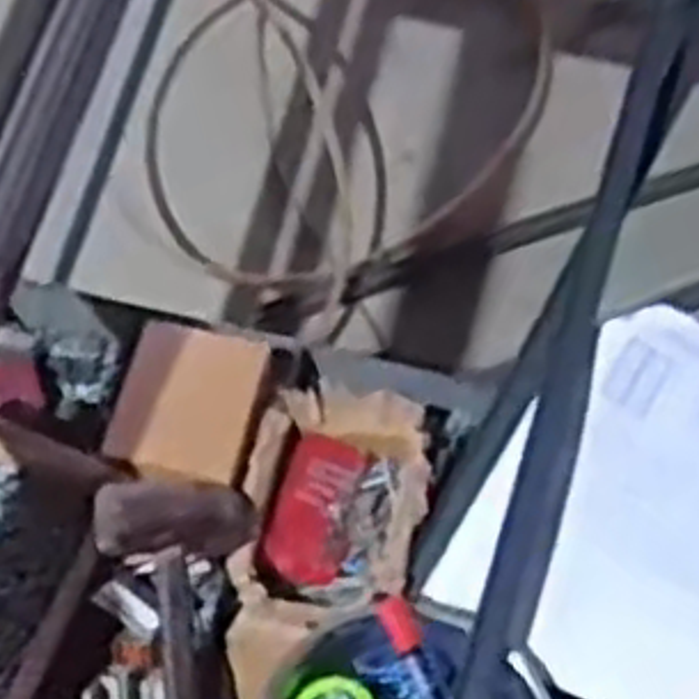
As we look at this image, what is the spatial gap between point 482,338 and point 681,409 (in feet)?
2.767

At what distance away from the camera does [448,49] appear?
84.53 inches

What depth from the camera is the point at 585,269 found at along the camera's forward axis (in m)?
1.151

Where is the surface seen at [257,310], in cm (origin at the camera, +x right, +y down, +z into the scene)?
(-11.9, -4.9, 191.1)

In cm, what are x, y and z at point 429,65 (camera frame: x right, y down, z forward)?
(11.5, -40.1, 214.3)

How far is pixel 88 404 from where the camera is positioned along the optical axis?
4.039 ft

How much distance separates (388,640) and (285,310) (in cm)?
90.9

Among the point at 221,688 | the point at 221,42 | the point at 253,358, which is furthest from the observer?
the point at 221,42

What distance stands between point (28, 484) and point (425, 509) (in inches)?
12.07

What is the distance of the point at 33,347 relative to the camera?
1.266 meters

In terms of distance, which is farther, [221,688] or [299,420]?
[299,420]

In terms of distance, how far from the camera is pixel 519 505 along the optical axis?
3.544ft

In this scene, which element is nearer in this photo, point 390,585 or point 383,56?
point 390,585

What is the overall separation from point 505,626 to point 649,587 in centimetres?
14.2

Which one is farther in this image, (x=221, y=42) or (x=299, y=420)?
(x=221, y=42)

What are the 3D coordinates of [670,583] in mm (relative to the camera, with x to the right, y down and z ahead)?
(249, 180, 1110)

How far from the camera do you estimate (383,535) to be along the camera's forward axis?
111.4 cm

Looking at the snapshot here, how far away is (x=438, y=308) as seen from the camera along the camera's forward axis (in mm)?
2004

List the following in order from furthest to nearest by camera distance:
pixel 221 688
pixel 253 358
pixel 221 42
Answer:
pixel 221 42 > pixel 253 358 > pixel 221 688

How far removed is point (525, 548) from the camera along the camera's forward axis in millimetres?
1069

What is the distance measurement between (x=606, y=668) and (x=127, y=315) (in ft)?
1.643

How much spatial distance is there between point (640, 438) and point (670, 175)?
1.229 meters

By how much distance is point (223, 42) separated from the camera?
2.125 metres
